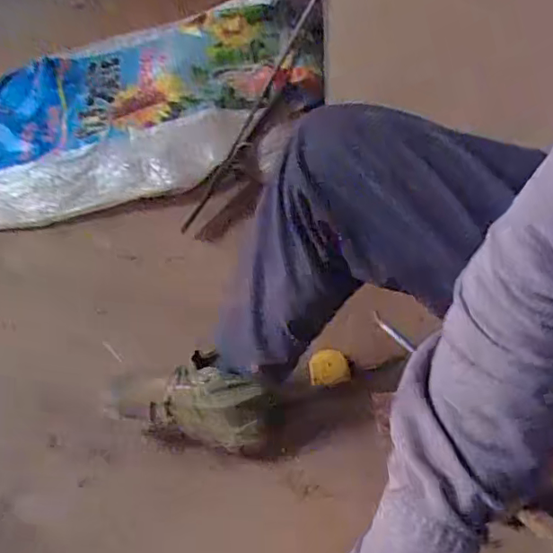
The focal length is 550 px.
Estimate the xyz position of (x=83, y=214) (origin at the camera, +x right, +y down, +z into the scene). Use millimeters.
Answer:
(-387, -125, 1087)

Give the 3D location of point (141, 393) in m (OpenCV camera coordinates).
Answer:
(-0.194, 0.167, 0.778)

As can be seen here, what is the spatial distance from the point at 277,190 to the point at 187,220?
60.1 centimetres

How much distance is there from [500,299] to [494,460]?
0.089 metres

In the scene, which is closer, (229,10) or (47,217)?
(47,217)

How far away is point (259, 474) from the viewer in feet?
2.524

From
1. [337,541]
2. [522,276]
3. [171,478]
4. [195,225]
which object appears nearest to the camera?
[522,276]

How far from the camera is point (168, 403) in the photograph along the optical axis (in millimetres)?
758

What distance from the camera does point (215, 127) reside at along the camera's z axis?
108.5 cm

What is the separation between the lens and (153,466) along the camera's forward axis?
81.2 cm

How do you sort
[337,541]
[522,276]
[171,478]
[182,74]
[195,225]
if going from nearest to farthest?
1. [522,276]
2. [337,541]
3. [171,478]
4. [195,225]
5. [182,74]

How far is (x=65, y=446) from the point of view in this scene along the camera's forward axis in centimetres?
81.4

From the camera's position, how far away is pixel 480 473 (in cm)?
30.8

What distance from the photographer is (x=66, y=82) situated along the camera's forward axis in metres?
1.264

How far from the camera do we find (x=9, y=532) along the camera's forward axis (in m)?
0.759

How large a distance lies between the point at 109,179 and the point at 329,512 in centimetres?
72.0

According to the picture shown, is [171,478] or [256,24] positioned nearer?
[171,478]

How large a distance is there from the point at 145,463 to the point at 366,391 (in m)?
0.345

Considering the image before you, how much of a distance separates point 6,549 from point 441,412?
27.55 inches

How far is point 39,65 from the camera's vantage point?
4.365 feet

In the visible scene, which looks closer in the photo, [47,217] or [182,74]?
[47,217]

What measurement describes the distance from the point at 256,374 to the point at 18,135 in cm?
82.5

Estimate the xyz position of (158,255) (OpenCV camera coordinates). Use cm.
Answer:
(-23.9, -4.3, 109.8)
